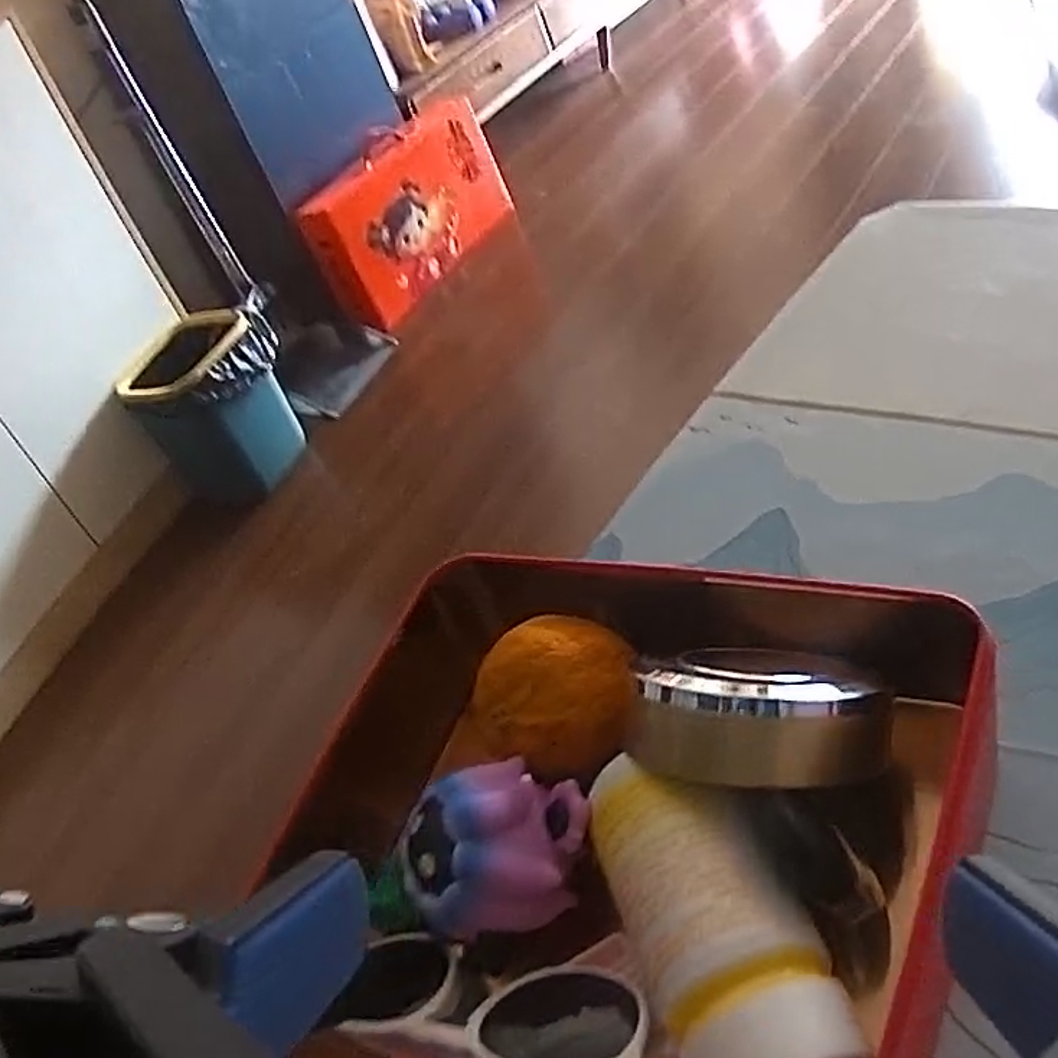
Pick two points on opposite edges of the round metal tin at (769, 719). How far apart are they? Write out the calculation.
Actual size ~ 6.9 cm
Opposite edges: (632, 719), (891, 719)
Apparent size = 891 - 632 = 259 px
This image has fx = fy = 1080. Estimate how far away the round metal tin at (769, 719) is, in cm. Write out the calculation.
Depth = focal length * actual size / apparent size = 1080 * 6.9 / 259 = 28.8 cm
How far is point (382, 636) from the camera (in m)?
1.53
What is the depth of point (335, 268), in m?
1.99
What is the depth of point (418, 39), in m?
2.19
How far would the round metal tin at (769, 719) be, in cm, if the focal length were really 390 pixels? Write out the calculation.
Depth = focal length * actual size / apparent size = 390 * 6.9 / 259 = 10.4 cm
